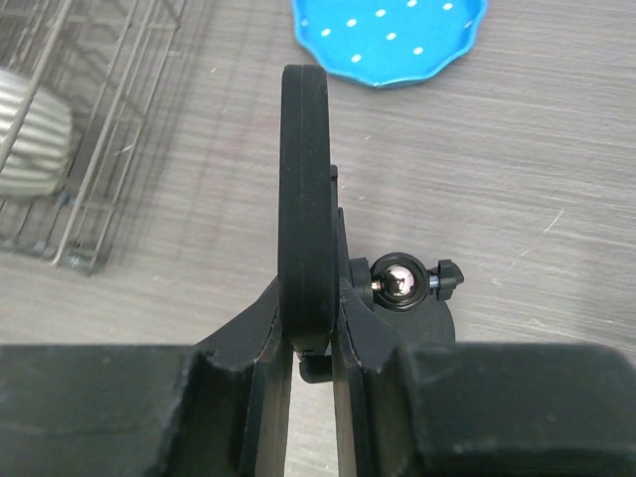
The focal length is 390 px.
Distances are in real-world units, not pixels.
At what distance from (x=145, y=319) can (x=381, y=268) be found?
0.23 meters

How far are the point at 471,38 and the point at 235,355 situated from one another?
0.41 meters

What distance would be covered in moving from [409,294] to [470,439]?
24.8cm

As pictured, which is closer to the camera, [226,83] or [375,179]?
[375,179]

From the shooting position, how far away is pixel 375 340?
0.08m

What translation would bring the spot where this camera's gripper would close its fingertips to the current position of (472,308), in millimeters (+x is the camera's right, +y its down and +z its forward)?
(138, 44, 193)

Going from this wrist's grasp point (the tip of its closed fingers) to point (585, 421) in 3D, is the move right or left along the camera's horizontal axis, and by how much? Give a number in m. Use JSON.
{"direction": "right", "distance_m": 0.023}

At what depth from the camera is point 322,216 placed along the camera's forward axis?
0.282 ft

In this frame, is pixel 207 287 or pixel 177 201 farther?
pixel 177 201

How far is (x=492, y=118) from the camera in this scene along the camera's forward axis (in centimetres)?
38.5

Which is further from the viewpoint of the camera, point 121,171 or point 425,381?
point 121,171

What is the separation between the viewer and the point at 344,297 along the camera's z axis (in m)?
0.12

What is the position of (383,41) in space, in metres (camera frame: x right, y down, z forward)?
(0.067, -0.206, 0.405)

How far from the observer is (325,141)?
0.302 feet

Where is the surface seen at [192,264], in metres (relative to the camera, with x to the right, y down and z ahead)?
(-0.122, 0.026, 0.373)

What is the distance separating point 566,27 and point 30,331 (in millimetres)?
621

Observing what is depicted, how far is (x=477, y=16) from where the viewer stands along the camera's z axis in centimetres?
38.7

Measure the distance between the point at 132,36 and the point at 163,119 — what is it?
12.0 cm

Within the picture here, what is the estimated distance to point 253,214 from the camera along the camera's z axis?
14.97 inches

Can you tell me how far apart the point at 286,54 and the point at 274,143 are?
108 mm

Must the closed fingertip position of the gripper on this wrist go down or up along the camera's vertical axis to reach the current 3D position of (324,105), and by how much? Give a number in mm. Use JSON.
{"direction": "up", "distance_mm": 51}

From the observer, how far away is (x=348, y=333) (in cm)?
8.8

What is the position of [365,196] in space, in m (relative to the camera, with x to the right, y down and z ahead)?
(0.044, -0.040, 0.376)

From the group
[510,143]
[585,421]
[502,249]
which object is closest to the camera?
[585,421]

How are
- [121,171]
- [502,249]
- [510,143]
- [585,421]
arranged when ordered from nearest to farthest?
[585,421] < [502,249] < [510,143] < [121,171]

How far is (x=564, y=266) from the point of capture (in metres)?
0.34

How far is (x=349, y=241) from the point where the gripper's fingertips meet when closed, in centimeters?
21.9
